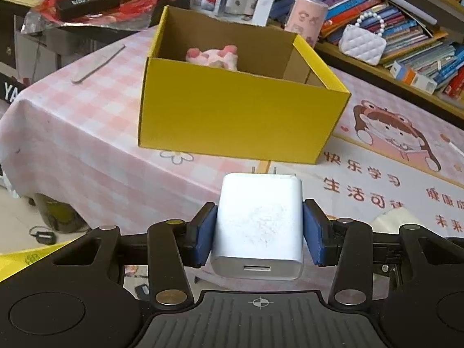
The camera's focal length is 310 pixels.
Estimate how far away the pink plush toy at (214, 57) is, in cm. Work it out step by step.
Real size ≈ 8.3 cm
Edge pixels: (185, 56), (237, 58)
Size in the image = √((237 - 185)² + (58 - 56)²) = 52 px
Distance = focal length × real size / size in the image = 310 × 8.3 / 52 = 49.5 cm
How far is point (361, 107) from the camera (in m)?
0.663
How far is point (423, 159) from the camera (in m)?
0.562
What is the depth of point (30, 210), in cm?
90.6
